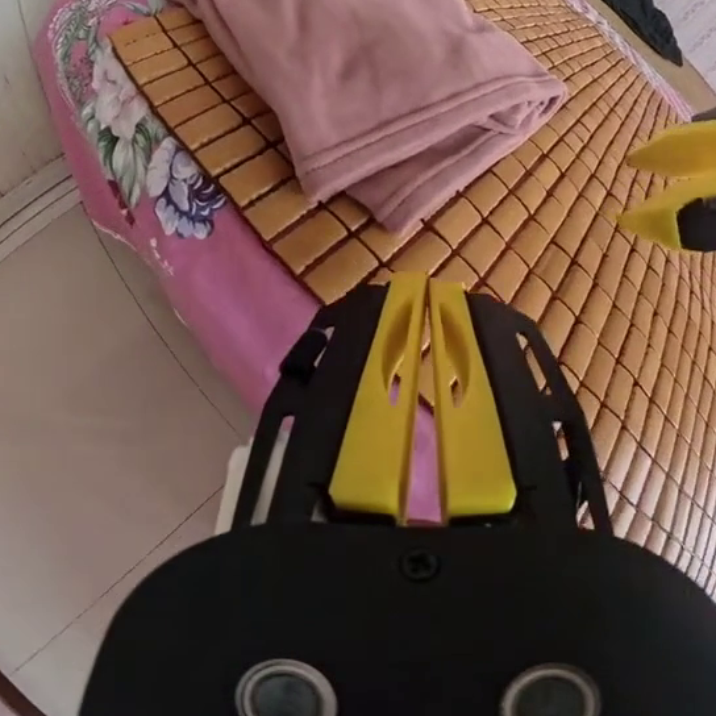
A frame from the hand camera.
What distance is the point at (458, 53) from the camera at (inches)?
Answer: 8.3 in
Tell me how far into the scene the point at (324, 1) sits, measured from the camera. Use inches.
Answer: 7.6 in
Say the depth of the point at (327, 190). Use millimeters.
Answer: 210 mm
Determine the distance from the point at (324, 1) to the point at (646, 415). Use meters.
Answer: 0.428 m
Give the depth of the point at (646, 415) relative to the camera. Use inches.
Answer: 10.1 in
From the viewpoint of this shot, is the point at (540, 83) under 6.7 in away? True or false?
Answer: False
